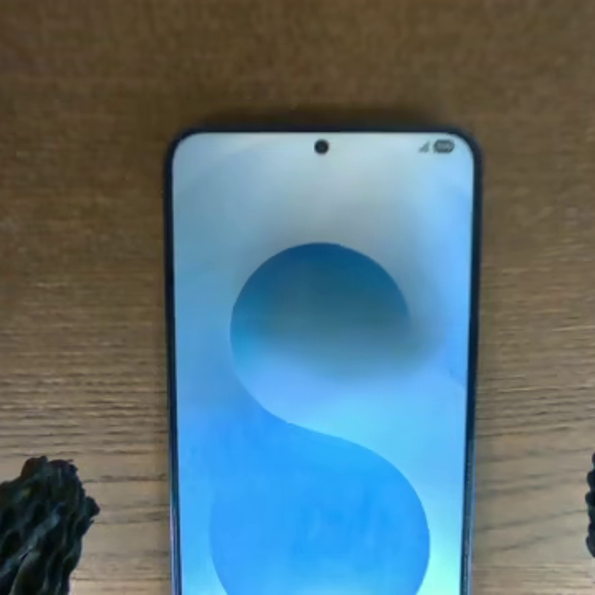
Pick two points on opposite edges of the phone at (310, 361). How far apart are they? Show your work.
Actual span ~ 7.7 cm
Endpoints: (169, 361), (475, 361)
Apparent span = 475 - 169 = 306 px
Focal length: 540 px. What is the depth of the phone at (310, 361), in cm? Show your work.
Depth = focal length * actual span / apparent span = 540 * 7.7 / 306 = 13.6 cm
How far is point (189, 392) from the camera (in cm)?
13.6
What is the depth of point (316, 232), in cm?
13.2
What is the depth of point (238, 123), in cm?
13.5
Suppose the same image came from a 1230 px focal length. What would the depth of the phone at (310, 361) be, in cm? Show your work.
Depth = focal length * actual span / apparent span = 1230 * 7.7 / 306 = 31.0 cm
